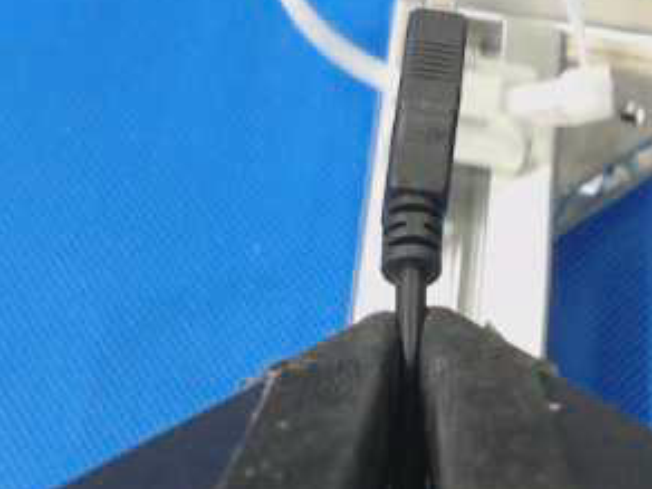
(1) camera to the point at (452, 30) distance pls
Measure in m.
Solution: 0.170 m
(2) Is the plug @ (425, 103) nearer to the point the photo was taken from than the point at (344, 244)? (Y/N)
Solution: Y
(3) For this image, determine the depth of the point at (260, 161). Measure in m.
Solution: 0.249 m
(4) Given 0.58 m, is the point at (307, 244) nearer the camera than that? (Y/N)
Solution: Y
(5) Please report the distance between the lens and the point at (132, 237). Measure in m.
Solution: 0.241 m
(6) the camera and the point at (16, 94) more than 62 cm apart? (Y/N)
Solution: N
